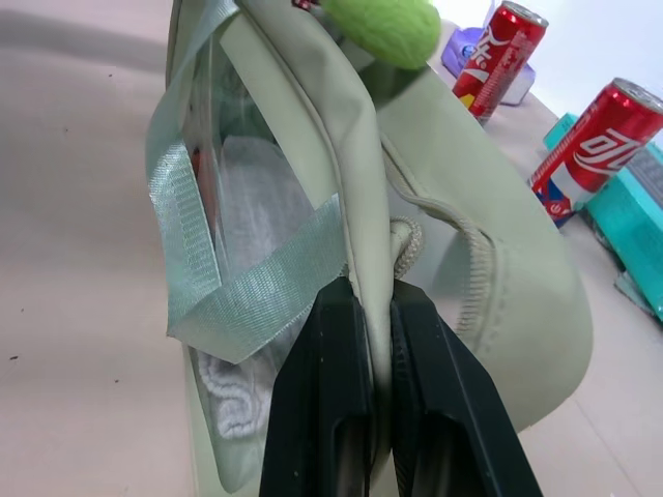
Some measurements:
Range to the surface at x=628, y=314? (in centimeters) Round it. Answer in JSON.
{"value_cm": 36}
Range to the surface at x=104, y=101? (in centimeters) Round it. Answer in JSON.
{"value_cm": 32}
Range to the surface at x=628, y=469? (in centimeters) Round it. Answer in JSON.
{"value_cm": 25}
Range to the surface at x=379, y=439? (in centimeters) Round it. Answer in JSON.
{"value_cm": 7}
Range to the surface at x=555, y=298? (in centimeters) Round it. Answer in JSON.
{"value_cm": 9}
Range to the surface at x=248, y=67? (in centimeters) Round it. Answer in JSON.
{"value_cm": 14}
